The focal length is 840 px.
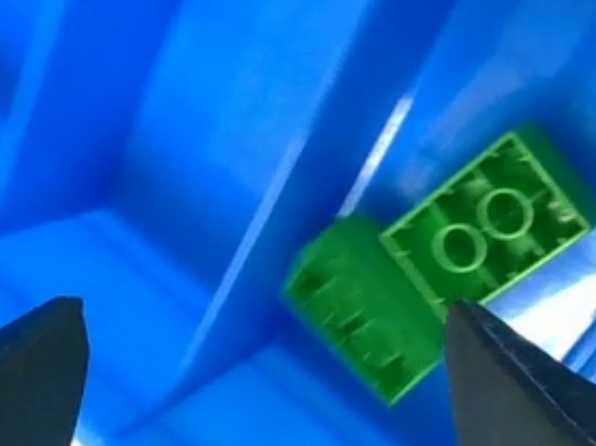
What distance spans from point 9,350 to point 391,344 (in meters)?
0.135

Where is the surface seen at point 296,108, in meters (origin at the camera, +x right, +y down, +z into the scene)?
(0.000, -0.036, 0.264)

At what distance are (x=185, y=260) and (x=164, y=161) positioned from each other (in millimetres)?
36

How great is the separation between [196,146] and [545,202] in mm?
123

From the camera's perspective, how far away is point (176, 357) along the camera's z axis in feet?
0.863

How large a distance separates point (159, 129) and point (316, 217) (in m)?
0.077

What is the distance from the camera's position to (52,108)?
0.255m

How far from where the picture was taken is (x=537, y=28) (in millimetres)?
221

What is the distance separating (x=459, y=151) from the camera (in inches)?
9.42

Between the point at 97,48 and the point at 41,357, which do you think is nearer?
the point at 41,357

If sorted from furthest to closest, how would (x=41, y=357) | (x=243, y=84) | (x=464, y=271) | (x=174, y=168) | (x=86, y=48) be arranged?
(x=174, y=168) → (x=243, y=84) → (x=86, y=48) → (x=464, y=271) → (x=41, y=357)

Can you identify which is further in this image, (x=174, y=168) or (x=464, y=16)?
(x=174, y=168)

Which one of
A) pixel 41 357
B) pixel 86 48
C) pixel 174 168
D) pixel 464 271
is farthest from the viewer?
pixel 174 168

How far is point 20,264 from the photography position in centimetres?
26.6

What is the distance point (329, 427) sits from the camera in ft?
0.869

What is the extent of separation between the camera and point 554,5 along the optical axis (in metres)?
0.218

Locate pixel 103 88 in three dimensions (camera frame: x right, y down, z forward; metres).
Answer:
(-0.062, -0.043, 0.269)

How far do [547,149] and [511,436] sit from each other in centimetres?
12.5

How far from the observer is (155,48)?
27.8 centimetres

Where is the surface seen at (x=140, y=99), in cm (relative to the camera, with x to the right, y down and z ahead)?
(-5.4, -4.2, 28.9)

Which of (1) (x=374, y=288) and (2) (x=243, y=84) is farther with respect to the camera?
(2) (x=243, y=84)

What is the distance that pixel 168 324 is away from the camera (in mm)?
273

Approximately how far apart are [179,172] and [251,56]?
0.050 metres
